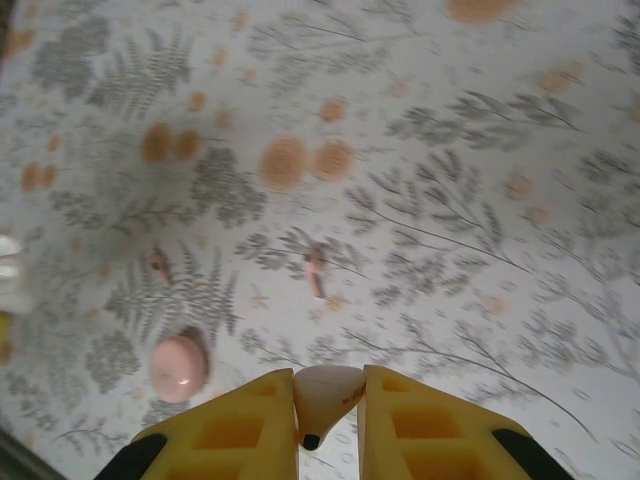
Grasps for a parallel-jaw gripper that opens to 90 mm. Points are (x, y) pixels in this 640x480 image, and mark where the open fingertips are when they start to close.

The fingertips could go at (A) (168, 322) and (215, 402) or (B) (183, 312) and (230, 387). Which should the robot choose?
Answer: A

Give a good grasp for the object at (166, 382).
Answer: [[180, 322], [190, 414]]

